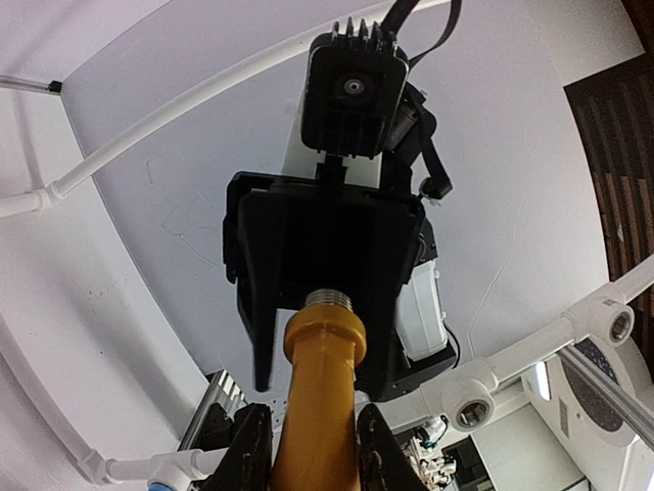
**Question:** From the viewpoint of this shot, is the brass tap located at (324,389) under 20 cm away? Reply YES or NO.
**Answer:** YES

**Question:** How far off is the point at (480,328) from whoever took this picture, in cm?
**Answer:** 68.7 cm

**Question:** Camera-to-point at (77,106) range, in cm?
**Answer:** 59.0 cm

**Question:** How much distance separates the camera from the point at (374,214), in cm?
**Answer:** 15.1 cm

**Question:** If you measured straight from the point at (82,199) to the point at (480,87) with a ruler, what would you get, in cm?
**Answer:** 78.4 cm

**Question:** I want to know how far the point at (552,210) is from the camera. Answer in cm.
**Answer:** 62.0 cm

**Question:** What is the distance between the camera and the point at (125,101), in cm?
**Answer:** 59.3 cm

